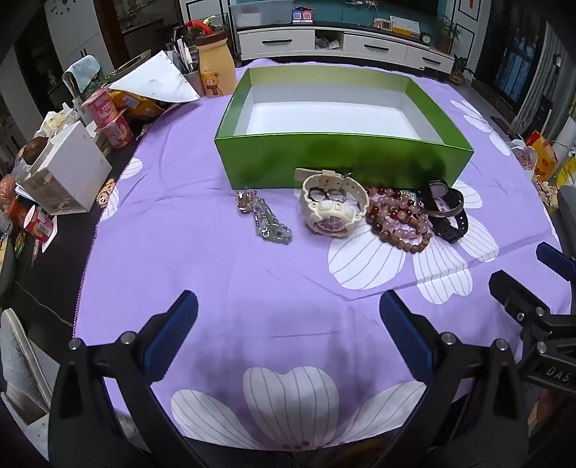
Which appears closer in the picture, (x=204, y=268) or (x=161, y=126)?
(x=204, y=268)

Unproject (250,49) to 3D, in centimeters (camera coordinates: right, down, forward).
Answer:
(-30.1, -143.3, 132.6)

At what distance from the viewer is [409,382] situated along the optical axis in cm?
13.5

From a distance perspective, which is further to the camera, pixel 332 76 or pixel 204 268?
pixel 332 76

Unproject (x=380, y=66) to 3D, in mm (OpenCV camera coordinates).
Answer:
(827, -1451, 1460)

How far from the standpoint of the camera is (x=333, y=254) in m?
0.201

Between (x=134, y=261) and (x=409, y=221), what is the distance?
30.4 cm

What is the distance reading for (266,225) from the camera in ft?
0.687

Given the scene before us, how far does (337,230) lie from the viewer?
0.644 ft

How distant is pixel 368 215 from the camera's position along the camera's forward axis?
21.3 cm

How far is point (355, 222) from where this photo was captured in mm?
185

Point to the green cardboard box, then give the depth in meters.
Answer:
(342, 162), 0.205 meters

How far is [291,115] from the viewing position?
0.316 metres

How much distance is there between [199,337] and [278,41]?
1932mm

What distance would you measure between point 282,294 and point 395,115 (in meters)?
0.348

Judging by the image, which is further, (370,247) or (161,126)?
(161,126)

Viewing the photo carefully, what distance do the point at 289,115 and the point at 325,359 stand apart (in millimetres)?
327

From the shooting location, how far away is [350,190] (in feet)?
0.724
